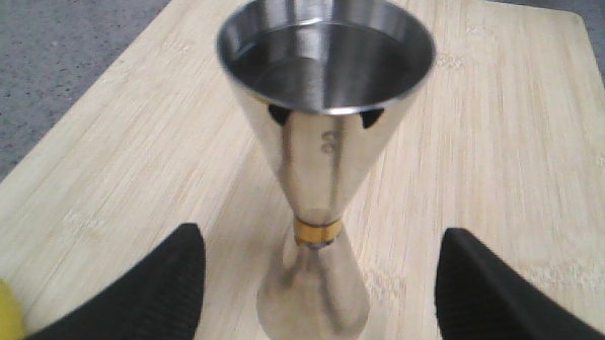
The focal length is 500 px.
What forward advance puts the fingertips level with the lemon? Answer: About 0.012 meters
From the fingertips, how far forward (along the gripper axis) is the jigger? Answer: About 0.019 meters
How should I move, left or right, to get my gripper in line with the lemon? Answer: Left
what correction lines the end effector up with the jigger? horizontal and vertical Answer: Right: 0.001 meters, up: 0.042 meters
